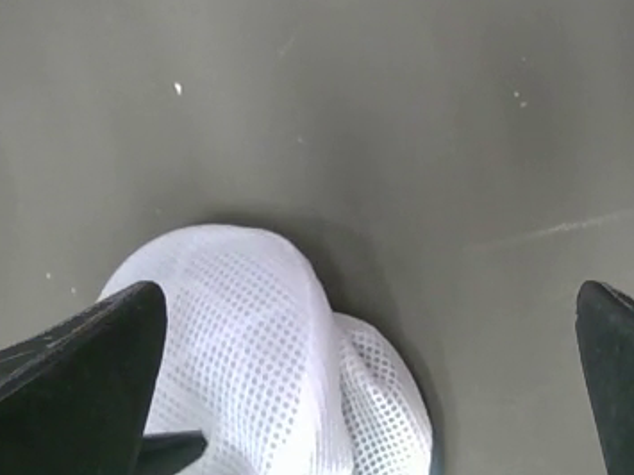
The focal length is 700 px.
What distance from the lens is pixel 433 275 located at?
12.85 inches

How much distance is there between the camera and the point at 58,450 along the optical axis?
0.341 ft

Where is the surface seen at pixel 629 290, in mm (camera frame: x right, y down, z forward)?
(131, 22, 284)

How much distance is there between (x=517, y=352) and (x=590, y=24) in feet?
0.483

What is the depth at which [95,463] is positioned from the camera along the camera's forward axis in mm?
117

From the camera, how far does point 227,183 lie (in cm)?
37.3

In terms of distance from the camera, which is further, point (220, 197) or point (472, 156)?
point (220, 197)

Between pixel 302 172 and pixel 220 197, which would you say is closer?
pixel 302 172

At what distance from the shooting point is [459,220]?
31.5cm

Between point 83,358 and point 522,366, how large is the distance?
9.61 inches

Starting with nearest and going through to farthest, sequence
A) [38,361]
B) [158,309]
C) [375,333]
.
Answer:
[38,361], [158,309], [375,333]

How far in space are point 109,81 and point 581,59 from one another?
25.6cm

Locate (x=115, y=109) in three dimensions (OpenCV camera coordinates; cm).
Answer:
(-11.2, -7.2, 40.1)

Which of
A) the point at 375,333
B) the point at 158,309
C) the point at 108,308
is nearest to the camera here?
the point at 108,308

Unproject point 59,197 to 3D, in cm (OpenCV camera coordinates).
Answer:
(-15.3, -2.5, 43.4)

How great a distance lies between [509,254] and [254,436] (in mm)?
133

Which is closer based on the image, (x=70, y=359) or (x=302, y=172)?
(x=70, y=359)

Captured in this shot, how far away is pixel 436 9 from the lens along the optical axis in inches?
11.87

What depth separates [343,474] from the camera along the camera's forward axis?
29.2cm

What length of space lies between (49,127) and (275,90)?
159mm

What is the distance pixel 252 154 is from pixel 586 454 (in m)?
0.215

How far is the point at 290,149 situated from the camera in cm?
35.1

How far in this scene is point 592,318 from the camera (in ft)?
0.441
